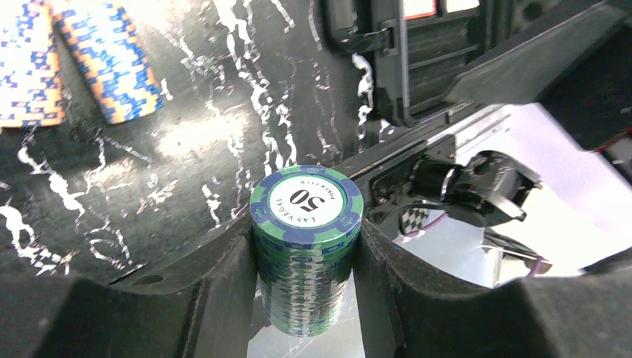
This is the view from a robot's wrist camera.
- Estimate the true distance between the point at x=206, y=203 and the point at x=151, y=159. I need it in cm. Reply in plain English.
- My estimate is 6.3 cm.
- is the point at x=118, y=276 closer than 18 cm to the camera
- no
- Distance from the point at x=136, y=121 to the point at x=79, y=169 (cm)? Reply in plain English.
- Roughly 5.2 cm in a straight line.
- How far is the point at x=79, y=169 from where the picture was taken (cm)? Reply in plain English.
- Around 23.0 cm.
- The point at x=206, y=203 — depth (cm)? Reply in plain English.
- 29.7 cm from the camera.
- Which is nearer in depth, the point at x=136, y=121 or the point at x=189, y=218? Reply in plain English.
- Pretty sure it's the point at x=136, y=121.
